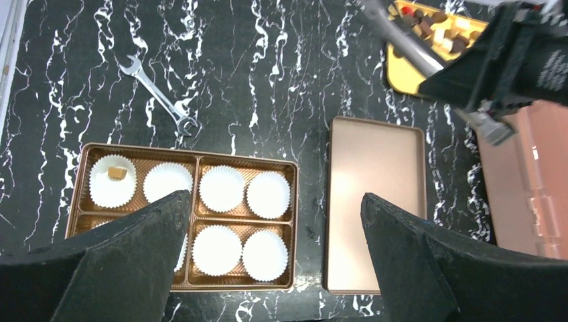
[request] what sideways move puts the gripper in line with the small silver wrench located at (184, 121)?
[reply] Something like 16.0 cm to the left.
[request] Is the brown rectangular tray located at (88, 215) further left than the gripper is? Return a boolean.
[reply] true
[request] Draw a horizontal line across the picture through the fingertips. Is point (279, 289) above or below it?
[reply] Point (279, 289) appears below the fingertips in the picture.
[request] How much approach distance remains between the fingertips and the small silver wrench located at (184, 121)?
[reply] I'd say 29.3 cm.
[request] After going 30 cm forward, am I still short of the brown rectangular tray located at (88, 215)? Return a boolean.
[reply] false
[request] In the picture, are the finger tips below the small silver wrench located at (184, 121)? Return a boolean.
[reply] True.
